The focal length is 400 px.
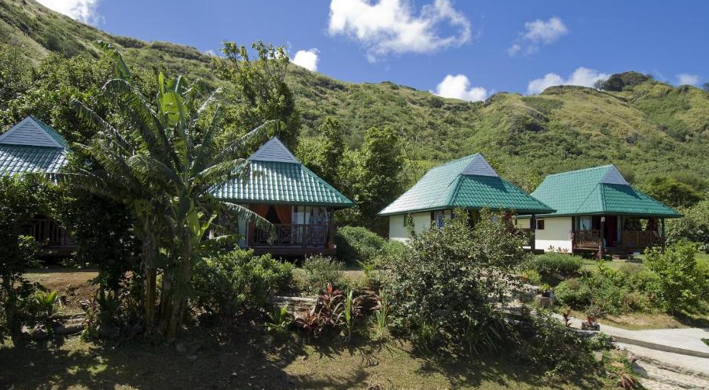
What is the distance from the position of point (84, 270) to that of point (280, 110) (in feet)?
58.8

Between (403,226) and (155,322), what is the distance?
14870 mm

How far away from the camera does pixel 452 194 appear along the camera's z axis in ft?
56.0

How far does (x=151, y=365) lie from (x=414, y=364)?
530 centimetres

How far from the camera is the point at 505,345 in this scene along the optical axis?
9491 millimetres

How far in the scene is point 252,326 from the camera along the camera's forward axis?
934 centimetres

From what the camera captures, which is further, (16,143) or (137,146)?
(16,143)

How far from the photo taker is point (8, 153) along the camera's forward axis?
15.0 meters

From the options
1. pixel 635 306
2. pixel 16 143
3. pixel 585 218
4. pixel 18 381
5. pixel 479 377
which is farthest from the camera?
pixel 585 218

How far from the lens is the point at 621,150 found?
6444 cm

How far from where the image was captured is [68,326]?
8448 mm

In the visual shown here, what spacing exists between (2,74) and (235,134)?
15282mm

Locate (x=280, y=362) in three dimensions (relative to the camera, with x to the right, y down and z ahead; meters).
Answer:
(-1.55, 3.47, 8.23)

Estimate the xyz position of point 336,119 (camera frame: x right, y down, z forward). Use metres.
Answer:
(-1.33, -5.60, 29.31)

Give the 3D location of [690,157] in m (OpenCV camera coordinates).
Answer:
(54.05, -6.15, 64.14)

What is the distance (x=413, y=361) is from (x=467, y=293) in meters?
1.91

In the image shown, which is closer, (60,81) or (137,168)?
(137,168)

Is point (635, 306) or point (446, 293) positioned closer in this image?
point (446, 293)

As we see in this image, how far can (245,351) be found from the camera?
850 centimetres

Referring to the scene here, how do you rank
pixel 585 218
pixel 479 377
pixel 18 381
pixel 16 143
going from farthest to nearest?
pixel 585 218
pixel 16 143
pixel 479 377
pixel 18 381

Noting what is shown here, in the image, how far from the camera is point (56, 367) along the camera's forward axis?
7177mm

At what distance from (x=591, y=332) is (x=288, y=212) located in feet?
38.4

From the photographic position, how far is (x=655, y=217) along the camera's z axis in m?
21.3
